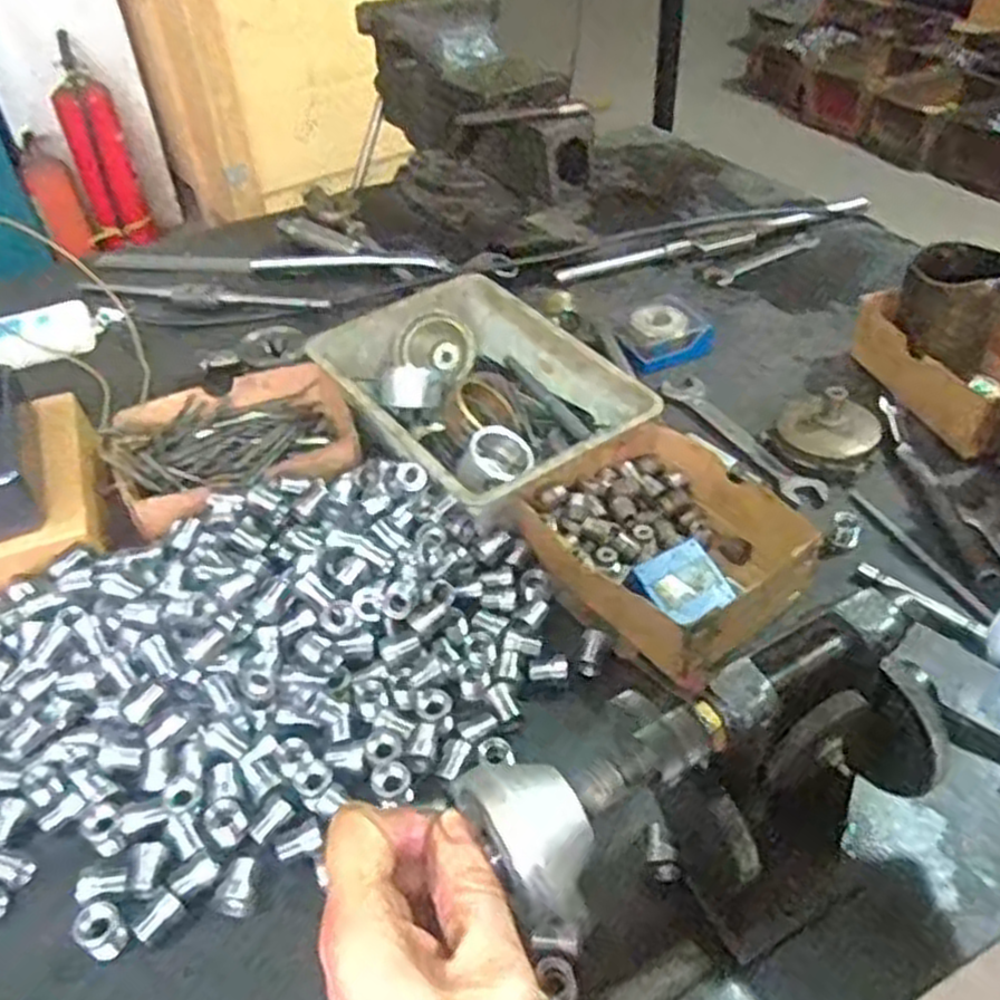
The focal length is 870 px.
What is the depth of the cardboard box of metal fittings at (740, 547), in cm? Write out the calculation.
Edge pixels: (547, 473), (760, 633)
Physical span ≈ 17.9 cm
Span in the image = √((760 - 547)² + (633 - 473)²) = 266 px
Distance = focal length × physical span / span in the image = 870 × 17.9 / 266 = 58.5 cm
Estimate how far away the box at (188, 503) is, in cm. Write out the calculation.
Edge pixels: (113, 482), (347, 403)
Physical span ≈ 18.9 cm
Span in the image = √((347 - 113)² + (482 - 403)²) = 247 px
Distance = focal length × physical span / span in the image = 870 × 18.9 / 247 = 66.6 cm
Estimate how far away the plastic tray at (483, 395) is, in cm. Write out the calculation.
Edge pixels: (306, 346), (662, 409)
Physical span ≈ 28.3 cm
Span in the image = √((662 - 306)² + (409 - 346)²) = 362 px
Distance = focal length × physical span / span in the image = 870 × 28.3 / 362 = 68.0 cm
